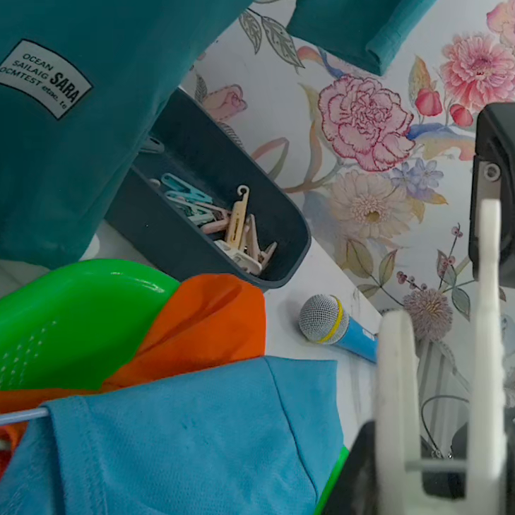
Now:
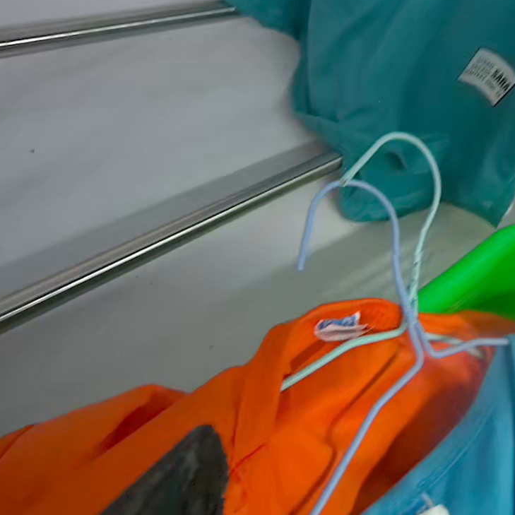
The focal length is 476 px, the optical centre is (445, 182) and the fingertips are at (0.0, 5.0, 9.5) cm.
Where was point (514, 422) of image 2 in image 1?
out of view
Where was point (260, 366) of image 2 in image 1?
out of view
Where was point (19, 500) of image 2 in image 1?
out of view
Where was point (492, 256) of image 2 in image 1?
[36, 309]
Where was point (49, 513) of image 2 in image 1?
out of view
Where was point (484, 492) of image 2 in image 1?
out of view
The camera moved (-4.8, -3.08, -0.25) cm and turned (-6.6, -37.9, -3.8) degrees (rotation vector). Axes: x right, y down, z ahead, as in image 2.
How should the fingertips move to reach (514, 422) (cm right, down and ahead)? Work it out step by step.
Same point in image 1: out of view, so can't triangulate
Depth ≈ 26.7 cm
Right of the camera ≈ 3.9 cm
Down from the camera ≈ 12.6 cm
From the fingertips = (right, down, depth) − fingertips = (3.9, 12.6, 26.7) − (0.0, 5.0, 9.5) = (3.9, 7.6, 17.2) cm
If I closed now, would that point be between the fingertips? no
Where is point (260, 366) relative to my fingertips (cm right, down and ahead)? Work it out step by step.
Same point in image 1: out of view, so can't triangulate
Depth ≈ 19.4 cm
Right of the camera ≈ -7.6 cm
Down from the camera ≈ 7.0 cm
From the fingertips = (right, down, depth) − fingertips = (-7.6, 7.0, 19.4) − (0.0, 5.0, 9.5) = (-7.6, 2.0, 9.9) cm
If I closed now, would that point be between the fingertips? no
